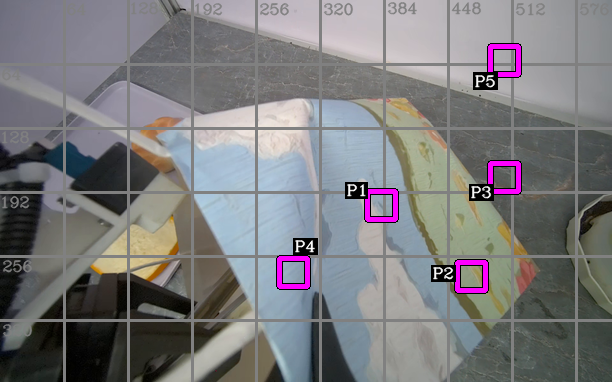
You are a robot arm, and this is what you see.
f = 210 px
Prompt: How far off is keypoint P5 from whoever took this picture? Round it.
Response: Roughly 0.35 meters.

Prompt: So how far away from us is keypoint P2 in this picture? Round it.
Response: Roughly 0.14 meters.

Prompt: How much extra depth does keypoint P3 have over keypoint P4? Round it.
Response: Roughly 0.24 meters.

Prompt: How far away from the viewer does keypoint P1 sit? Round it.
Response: Roughly 0.13 meters.

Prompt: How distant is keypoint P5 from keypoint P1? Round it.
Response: Roughly 0.40 meters.

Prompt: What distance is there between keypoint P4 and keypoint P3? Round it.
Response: Roughly 0.38 meters.

